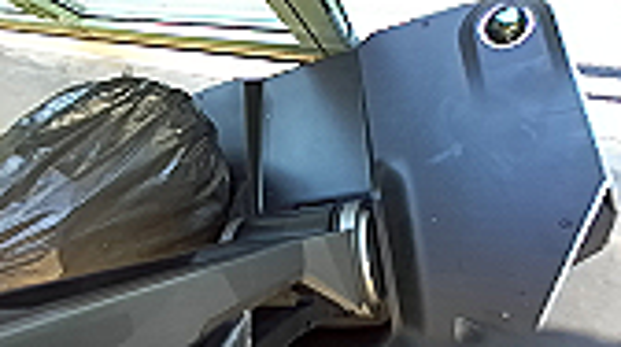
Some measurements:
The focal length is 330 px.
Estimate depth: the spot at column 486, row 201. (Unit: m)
0.378 metres or so.

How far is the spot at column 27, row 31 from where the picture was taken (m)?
About 1.183 metres.

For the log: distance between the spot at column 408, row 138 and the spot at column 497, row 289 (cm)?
approx 19.7 centimetres

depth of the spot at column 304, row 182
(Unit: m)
The depth is 0.503 metres.

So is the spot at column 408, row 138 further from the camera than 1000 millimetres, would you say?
no

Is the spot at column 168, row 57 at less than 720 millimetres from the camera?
no

